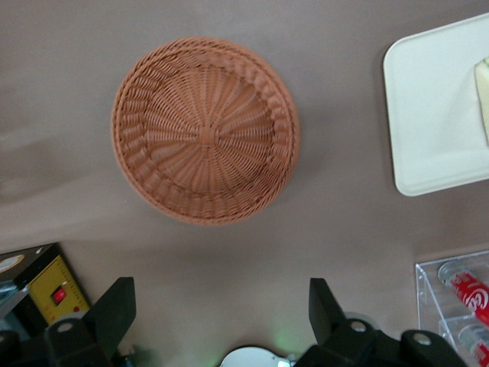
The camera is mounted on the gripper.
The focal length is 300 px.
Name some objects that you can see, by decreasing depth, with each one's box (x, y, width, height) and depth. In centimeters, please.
1. clear plastic container: [416, 251, 73, 116], 56.3 cm
2. red soda bottle: [438, 261, 51, 65], 56.0 cm
3. yellow and black device: [0, 243, 89, 96], 52.7 cm
4. white rectangular tray: [384, 13, 105, 183], 50.5 cm
5. brown wicker basket: [112, 37, 188, 188], 49.3 cm

